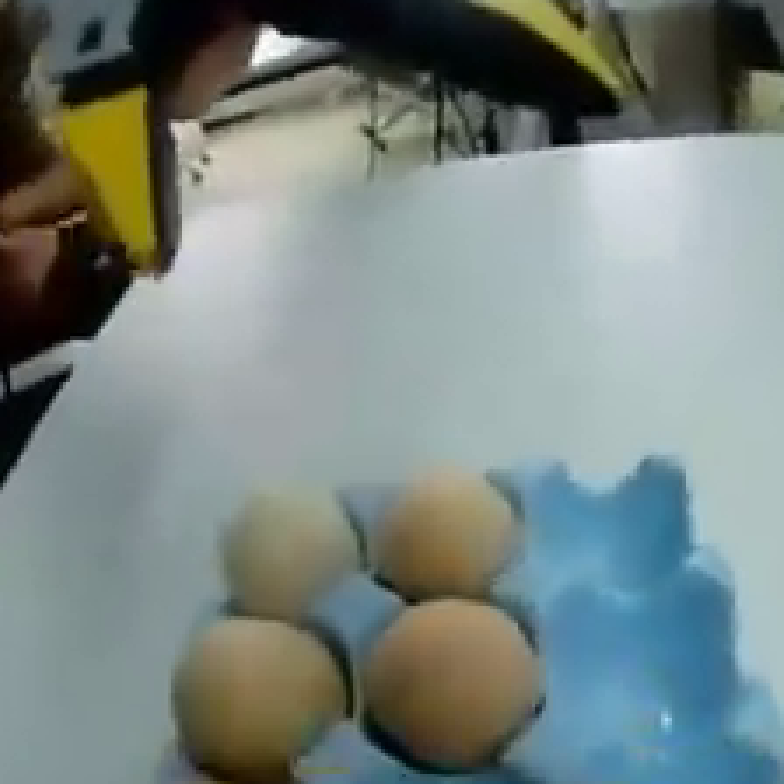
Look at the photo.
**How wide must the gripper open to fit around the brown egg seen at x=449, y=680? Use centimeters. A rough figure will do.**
4 centimeters

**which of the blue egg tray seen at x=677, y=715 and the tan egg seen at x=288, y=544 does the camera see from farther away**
The tan egg

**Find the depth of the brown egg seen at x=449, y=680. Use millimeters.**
149 millimeters

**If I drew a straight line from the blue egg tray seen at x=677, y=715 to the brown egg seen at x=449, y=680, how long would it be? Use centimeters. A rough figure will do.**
5 centimeters

